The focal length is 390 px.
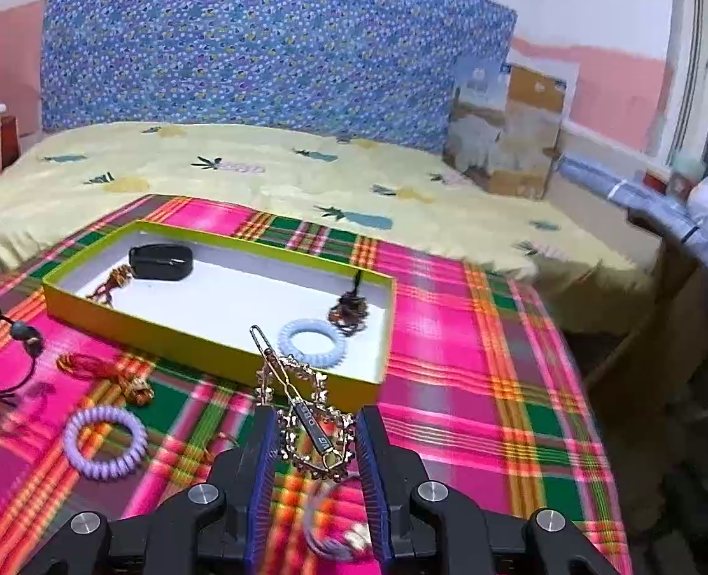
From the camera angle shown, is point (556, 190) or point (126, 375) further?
point (556, 190)

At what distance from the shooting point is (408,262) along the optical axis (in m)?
0.480

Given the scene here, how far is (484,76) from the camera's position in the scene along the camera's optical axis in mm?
1309

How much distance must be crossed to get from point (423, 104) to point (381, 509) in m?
1.729

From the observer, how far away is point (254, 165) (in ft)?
3.415

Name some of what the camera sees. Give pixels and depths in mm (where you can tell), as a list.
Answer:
- clip (310, 421): 119 mm
- dark bead (27, 333)

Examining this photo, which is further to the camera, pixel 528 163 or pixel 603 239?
pixel 528 163

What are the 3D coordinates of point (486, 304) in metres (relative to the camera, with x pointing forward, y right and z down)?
(0.429, 0.151, 0.017)

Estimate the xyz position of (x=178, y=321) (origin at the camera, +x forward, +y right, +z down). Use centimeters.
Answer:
(29.1, -14.0, 2.6)

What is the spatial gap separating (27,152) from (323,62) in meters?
1.130

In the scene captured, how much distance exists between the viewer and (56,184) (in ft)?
2.240

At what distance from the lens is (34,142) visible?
1.075 metres

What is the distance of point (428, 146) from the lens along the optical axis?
1.667 metres

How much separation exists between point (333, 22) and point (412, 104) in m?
0.484

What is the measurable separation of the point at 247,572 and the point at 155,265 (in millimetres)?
322

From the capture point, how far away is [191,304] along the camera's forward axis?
315mm

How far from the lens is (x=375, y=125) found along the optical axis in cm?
155.5

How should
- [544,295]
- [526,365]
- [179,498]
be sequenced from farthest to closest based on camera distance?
[544,295] > [526,365] > [179,498]
